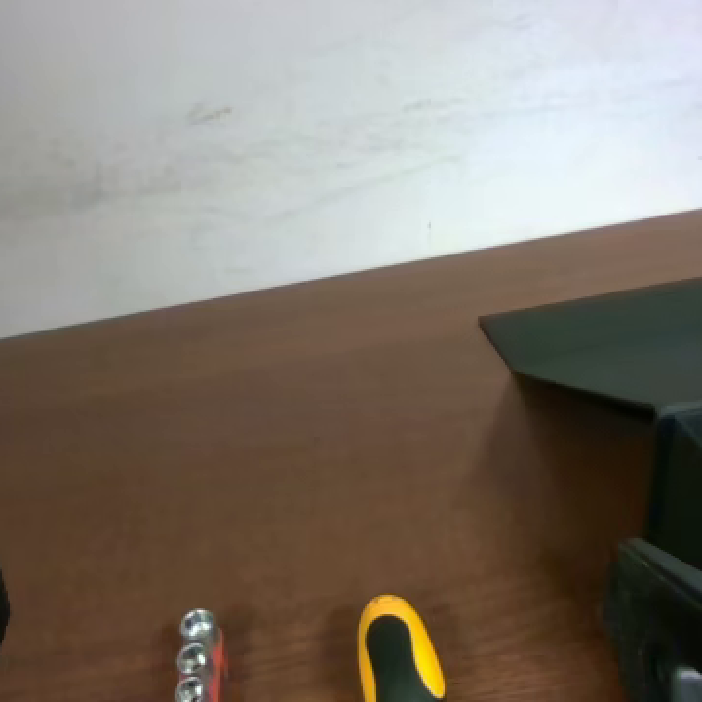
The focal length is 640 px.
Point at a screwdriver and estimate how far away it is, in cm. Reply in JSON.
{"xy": [398, 665], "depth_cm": 23.1}
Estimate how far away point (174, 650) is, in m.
0.29
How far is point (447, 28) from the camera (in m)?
0.53
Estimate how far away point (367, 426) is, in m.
0.41
